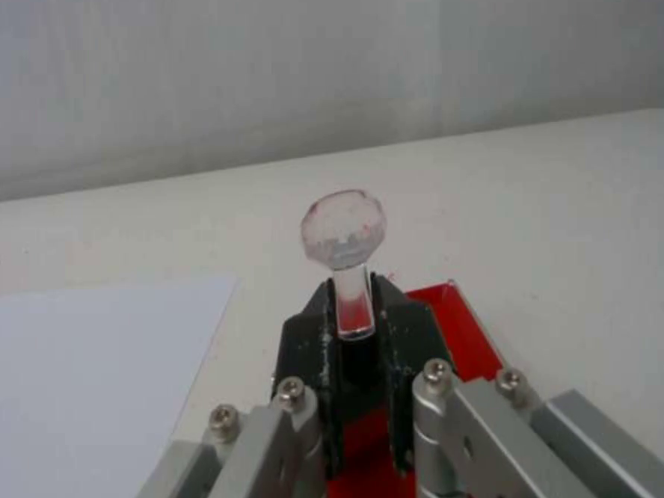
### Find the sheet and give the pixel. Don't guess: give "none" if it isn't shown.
87,375

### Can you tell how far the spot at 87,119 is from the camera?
46.4 centimeters.

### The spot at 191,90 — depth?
45.3 centimeters.

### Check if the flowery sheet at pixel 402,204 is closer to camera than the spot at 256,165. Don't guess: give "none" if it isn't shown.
none

